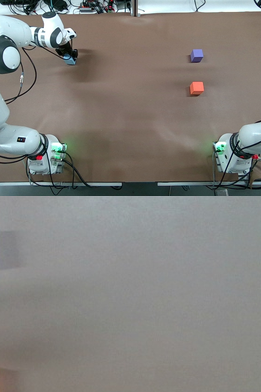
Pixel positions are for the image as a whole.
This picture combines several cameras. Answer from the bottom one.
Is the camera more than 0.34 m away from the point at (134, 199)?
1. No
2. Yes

2.

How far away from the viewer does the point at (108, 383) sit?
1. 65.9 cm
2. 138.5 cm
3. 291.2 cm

1.

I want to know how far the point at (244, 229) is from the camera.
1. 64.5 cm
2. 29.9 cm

1.

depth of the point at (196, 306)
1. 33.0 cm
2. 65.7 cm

2.

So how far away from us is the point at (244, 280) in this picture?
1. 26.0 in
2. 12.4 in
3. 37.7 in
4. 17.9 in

1.

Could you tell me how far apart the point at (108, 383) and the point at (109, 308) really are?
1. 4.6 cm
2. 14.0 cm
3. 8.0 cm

2.

